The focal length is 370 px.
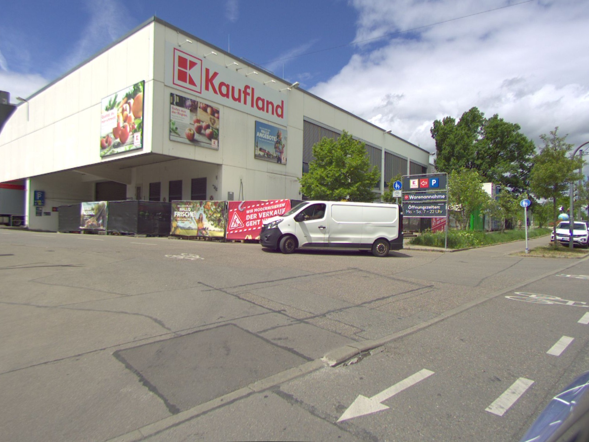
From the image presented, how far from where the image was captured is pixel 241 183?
24135 millimetres

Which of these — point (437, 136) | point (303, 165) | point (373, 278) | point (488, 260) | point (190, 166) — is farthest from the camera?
point (437, 136)

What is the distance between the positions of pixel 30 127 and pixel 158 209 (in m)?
20.0

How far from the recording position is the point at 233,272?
337 inches

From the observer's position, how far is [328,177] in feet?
73.9

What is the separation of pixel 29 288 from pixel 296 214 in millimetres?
8421

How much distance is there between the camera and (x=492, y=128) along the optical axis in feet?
170

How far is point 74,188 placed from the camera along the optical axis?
34427 mm

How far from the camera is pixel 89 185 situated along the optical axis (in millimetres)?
35477

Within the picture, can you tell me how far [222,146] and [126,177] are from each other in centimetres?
1156

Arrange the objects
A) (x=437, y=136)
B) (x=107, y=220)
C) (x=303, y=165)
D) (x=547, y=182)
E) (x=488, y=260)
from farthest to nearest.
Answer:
(x=437, y=136)
(x=303, y=165)
(x=107, y=220)
(x=547, y=182)
(x=488, y=260)

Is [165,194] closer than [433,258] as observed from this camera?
No

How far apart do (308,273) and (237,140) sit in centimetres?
1665

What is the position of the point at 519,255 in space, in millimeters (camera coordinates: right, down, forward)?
(9128, 1361, 15499)

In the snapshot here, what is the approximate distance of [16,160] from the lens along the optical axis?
33.2m

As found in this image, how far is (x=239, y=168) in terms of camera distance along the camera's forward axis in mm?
23984

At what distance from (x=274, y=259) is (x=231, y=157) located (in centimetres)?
1377

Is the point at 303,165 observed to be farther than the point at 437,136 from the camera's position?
No

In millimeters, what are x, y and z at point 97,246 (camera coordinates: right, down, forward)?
(-6745, 850, 12116)

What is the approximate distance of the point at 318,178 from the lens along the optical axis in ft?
79.2

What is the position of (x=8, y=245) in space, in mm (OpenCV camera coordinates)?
(-9019, 753, 10990)

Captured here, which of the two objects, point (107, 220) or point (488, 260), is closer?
point (488, 260)

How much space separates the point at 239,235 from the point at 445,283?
10932mm
